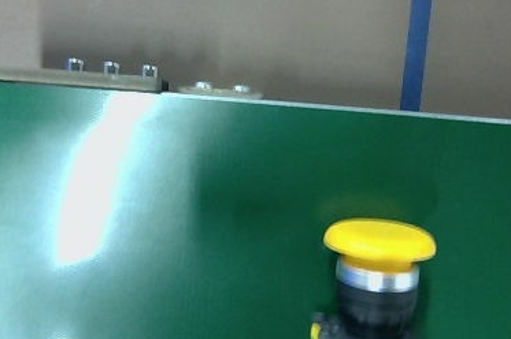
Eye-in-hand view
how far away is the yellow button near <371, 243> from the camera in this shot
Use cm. around 23.8 cm
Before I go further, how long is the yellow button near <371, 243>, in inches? around 1.6 in
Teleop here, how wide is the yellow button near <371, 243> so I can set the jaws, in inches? around 0.8 in
